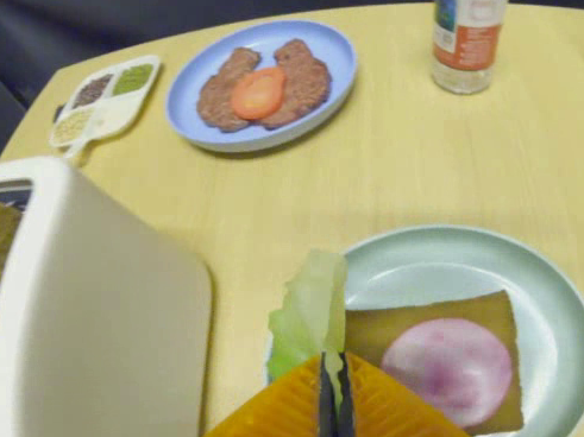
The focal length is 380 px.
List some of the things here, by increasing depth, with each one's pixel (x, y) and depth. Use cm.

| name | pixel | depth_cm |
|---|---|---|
| pink ham slice | [460, 368] | 19.2 |
| orange tomato slice | [258, 94] | 35.2 |
| brown meat patty | [307, 83] | 36.2 |
| brown meat patty | [213, 106] | 36.6 |
| blue plate | [326, 42] | 39.6 |

